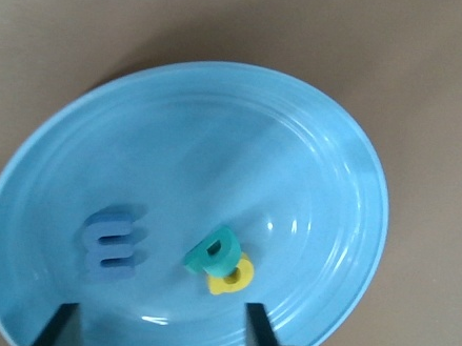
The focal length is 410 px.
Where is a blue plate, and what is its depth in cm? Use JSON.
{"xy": [191, 147], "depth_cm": 19.3}
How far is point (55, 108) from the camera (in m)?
0.18
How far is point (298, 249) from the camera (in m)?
0.23
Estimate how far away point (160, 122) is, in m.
0.18
